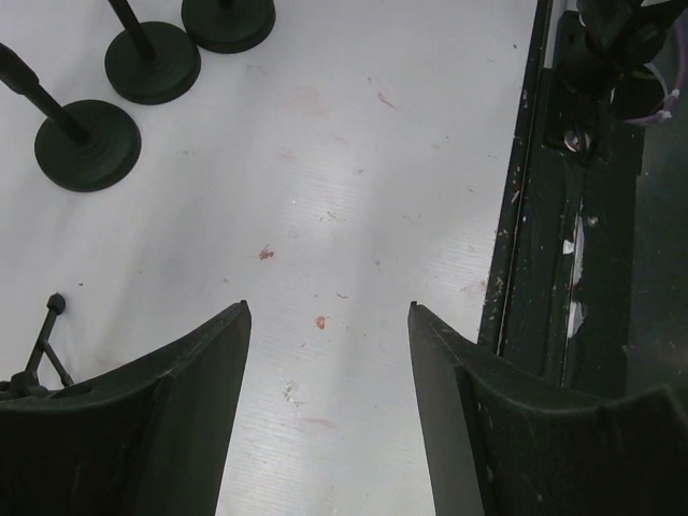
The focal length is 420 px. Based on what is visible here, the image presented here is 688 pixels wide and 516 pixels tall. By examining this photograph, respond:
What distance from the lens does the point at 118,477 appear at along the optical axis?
0.065m

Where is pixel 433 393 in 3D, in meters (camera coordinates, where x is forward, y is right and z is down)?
(0.106, 0.022, 0.033)

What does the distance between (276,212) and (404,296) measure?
0.540 feet

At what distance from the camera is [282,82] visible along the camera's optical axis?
505 mm

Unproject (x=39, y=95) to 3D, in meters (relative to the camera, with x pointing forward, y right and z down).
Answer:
(0.380, -0.281, -0.153)

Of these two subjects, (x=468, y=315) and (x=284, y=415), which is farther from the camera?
(x=468, y=315)

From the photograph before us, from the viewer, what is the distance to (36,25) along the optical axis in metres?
0.521

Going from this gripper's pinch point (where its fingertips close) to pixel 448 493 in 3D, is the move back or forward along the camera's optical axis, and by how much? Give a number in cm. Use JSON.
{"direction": "back", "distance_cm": 5.7}

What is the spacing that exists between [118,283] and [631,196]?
56.8 centimetres

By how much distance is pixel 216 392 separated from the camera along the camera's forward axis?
0.365 ft

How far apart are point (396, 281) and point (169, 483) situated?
370 mm

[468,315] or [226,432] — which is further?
[468,315]

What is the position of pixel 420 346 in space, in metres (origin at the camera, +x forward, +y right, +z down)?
(0.123, 0.022, 0.024)

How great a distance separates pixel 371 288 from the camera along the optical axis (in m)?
0.438

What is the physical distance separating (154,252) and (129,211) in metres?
0.057

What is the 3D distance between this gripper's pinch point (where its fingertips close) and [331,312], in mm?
284

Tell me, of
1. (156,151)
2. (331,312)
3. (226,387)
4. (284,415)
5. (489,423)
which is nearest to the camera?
(489,423)

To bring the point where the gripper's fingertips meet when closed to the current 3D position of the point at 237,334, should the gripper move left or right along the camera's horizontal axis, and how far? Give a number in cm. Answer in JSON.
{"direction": "left", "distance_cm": 2.8}

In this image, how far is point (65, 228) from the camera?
0.450 m

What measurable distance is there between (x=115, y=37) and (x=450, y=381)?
612 millimetres

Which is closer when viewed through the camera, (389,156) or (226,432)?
(226,432)

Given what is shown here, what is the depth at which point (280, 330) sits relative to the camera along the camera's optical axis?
1.394ft

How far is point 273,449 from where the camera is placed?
0.395 metres

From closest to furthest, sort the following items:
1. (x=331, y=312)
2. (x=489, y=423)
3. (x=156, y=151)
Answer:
(x=489, y=423), (x=331, y=312), (x=156, y=151)

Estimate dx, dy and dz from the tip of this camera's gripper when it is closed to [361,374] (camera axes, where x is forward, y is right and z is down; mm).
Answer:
(266, 21, 91)

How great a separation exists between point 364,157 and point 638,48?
28.3 centimetres

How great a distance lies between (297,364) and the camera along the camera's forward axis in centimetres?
41.6
